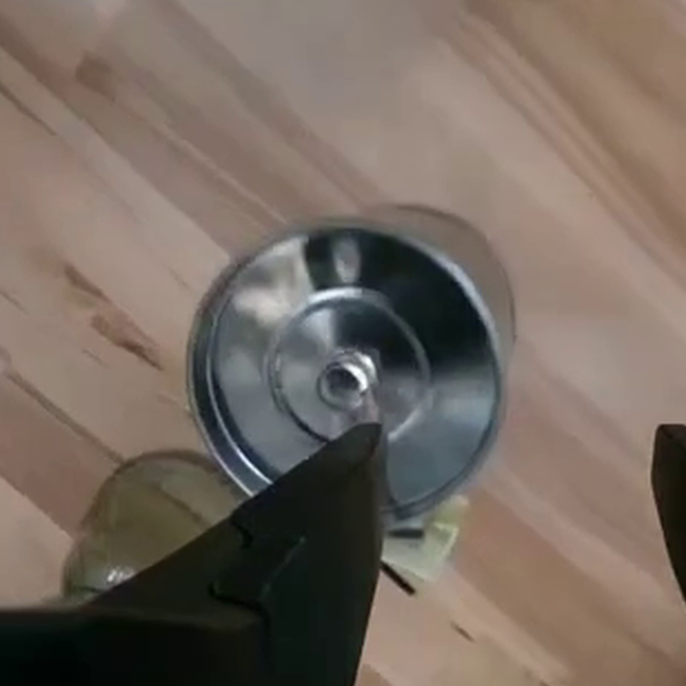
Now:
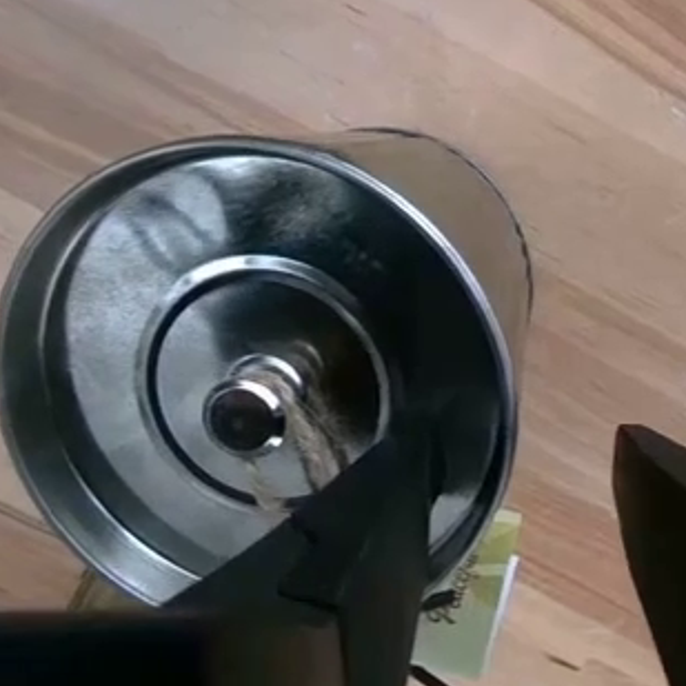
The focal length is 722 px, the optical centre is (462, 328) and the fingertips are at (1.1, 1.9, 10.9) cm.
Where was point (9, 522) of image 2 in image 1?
[57, 423]
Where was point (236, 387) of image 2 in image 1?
[341, 367]
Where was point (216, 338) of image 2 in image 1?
[330, 334]
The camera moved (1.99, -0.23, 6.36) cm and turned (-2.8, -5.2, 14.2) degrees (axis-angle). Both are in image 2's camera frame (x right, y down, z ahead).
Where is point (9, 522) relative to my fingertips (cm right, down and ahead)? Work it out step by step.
Same point in image 1: (57, 423)
Lens distortion: small
Without the rotation = (57, 423) rotated by (2.8, 5.2, -14.2) degrees = (170, 468)
Shift in x = 170 - 9 = 161 px
Pixels from centre = 170 - 462 = -292 px
Depth = (focal length * move right - pixels from centre * move ahead) / shift = (722 * 1.99 - (-292) * 6.36) / 161 = (1436.78 - (-1857.12)) / 161 = 3293.9 / 161 = 20.5 cm
Right of the camera ~ -13.0 cm
Down from the camera ~ 5.6 cm
Offset = (right, down, depth) - fingertips = (-13.0, 5.6, 20.5) - (1.1, 1.9, 10.9) = (-14.1, 3.7, 9.6) cm
Is that point where the fingertips would close? no
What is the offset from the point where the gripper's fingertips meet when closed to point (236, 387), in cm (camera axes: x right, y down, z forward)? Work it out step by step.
Same point in image 1: (341, 367)
Lens distortion: small
Without the rotation = (341, 367) rotated by (2.8, 5.2, -14.2) degrees = (416, 352)
Shift in x = 416 - 236 = 180 px
Pixels from centre = 416 - 462 = -46 px
Depth = (focal length * move right - pixels from centre * move ahead) / shift = (722 * 1.99 - (-46) * 6.36) / 180 = (1436.78 - (-292.56)) / 180 = 1729.34 / 180 = 9.6 cm
Right of the camera = (x - centre x) * depth / focal length = (236 - 462) * 9.6 / 722 = -3.0 cm
Down from the camera = (y - centre y) * depth / focal length = (387 - 328) * 9.6 / 722 = 0.8 cm
Offset = (right, down, depth) - fingertips = (-3.0, 0.8, 9.6) - (1.1, 1.9, 10.9) = (-4.1, -1.1, -1.3) cm
Is that point where the fingertips would close? maybe
